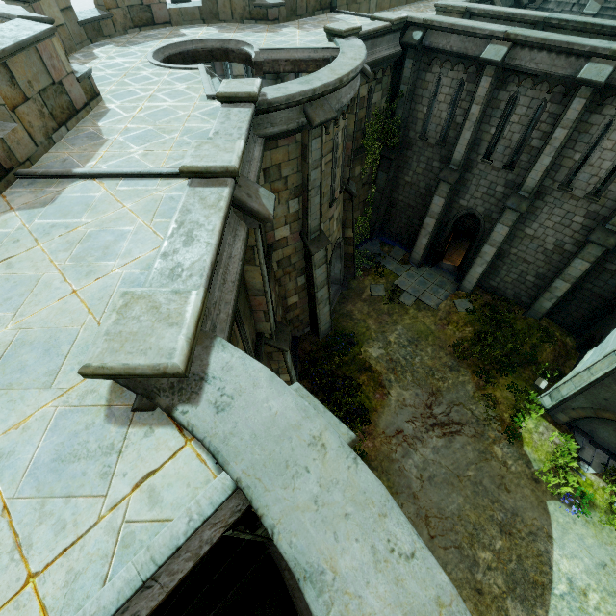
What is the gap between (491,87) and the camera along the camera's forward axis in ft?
39.4

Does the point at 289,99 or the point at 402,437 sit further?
the point at 402,437

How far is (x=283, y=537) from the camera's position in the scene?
2117 millimetres

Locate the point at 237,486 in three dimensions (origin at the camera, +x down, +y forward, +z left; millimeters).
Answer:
(1358, 2342, 538)

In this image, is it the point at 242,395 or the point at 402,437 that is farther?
the point at 402,437

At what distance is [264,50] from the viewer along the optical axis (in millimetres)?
10023

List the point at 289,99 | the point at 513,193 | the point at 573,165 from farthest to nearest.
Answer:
the point at 513,193
the point at 573,165
the point at 289,99

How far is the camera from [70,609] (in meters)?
2.00

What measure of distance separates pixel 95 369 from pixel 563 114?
15.1 meters

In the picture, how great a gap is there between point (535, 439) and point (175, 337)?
14360 mm

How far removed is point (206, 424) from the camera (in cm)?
259

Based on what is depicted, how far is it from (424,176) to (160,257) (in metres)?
15.7

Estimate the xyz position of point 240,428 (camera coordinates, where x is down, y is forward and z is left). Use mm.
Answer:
(1007, 2566, 565)

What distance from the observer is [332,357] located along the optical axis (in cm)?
1462

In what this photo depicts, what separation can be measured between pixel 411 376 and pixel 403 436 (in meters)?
2.72

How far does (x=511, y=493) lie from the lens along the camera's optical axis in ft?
36.4

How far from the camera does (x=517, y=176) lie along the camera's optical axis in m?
13.1

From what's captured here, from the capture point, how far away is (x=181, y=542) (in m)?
2.13

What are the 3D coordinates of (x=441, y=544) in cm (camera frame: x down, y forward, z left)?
(788, 1027, -445)

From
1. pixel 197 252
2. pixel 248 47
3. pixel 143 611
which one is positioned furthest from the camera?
pixel 248 47

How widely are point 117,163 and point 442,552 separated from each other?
46.1 feet

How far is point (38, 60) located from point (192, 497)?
26.4 feet

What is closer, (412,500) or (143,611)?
(143,611)
